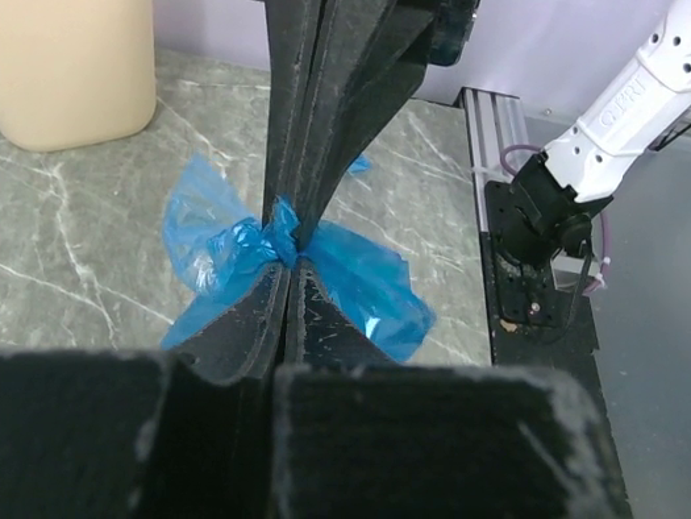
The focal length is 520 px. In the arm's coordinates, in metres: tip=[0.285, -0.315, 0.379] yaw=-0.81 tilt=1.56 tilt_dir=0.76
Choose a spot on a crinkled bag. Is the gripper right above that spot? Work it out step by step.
Crinkled bag: pixel (371, 282)
Where the gripper would land: (295, 267)
Offset right in the picture: about 0.026 m
Offset up in the picture: about 0.006 m, after correcting for the viewing angle (in raw pixels, the point is below the landing spot)
Picture right, in the arm's axes = (cos(yaw), sin(yaw)) = (cos(-0.81), sin(-0.81)) = (0.689, -0.724)
Picture up, in the arm's axes = (-sin(yaw), cos(yaw)) = (0.724, 0.689)
Move = offset right * picture right + offset up * picture up = 0.026 * (0.689, -0.724) + 0.006 * (0.724, 0.689) = (0.022, -0.015) m
Goal = tip + move = (0.285, -0.315) + (0.022, -0.015) = (0.307, -0.330) m
Length of the move = sqrt(0.022^2 + (-0.015)^2) = 0.027 m
Lined up (within 0.02 m)? 0.027 >= 0.02, so no
